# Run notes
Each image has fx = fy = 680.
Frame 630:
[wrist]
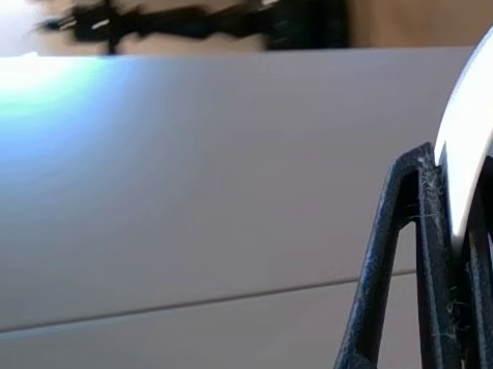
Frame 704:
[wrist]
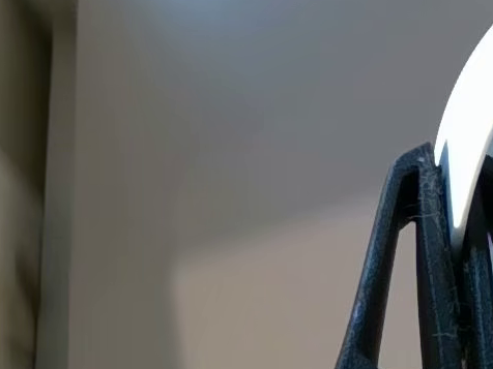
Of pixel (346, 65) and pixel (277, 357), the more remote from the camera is pixel (346, 65).
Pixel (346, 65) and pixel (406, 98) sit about 1.7in from each other.
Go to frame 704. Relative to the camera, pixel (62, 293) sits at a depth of 13.6in.
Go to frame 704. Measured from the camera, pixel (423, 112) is 14.6in away.
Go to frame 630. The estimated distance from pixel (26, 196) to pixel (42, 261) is 2.9in.
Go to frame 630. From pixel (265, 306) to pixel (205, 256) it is 2.6in.
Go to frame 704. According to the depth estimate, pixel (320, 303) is 12.4in from the camera.
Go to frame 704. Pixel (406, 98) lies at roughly 15.0in from the camera.
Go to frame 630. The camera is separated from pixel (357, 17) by 59.3in.
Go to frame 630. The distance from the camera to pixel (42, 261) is 19.8in.
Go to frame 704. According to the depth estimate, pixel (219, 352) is 12.2in from the camera.
